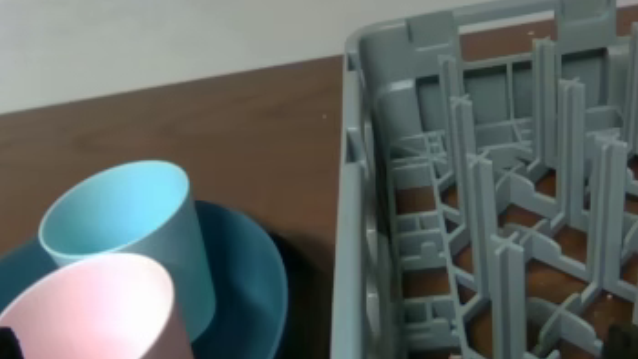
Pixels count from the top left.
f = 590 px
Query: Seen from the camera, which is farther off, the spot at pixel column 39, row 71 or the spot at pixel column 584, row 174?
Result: spot at pixel column 39, row 71
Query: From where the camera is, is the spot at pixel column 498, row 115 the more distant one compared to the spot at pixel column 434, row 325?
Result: Yes
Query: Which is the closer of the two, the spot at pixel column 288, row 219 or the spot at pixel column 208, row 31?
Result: spot at pixel column 288, row 219
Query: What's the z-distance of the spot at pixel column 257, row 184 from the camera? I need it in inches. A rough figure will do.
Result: 17
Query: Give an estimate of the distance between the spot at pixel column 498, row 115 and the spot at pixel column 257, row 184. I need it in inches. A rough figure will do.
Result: 7
